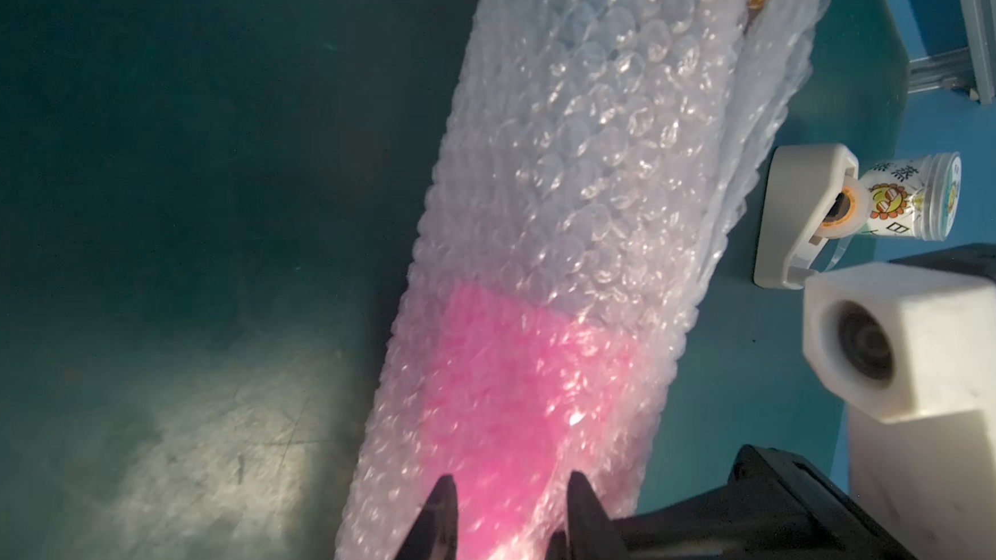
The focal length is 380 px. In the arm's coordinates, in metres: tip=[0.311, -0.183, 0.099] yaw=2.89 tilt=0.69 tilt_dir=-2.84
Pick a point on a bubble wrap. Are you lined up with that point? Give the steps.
Bubble wrap: pixel (611, 127)
Spot straight below the gripper: (478, 423)
Offset right in the image ≈ 0.026 m
Offset up in the image ≈ 0.077 m
Image right, in the arm's axes = (cos(yaw), sin(yaw)) = (cos(2.89), sin(2.89)) = (-0.969, 0.249)
Image up, in the arm's axes = (-sin(yaw), cos(yaw)) = (-0.249, -0.969)
Move = offset right * image right + offset up * image up = 0.026 * (-0.969, 0.249) + 0.077 * (-0.249, -0.969) = (-0.044, -0.068) m
Goal = tip + move = (0.311, -0.183) + (-0.044, -0.068) = (0.267, -0.251) m
Distance to move = sqrt((-0.044)^2 + (-0.068)^2) = 0.081 m
Lined up (within 0.02 m)? 0.081 >= 0.02, so no
